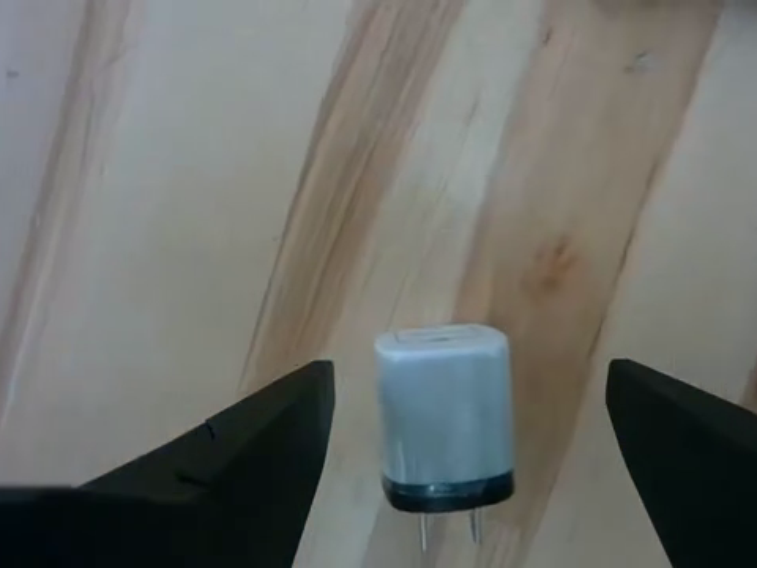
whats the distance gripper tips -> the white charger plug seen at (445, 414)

1.2cm

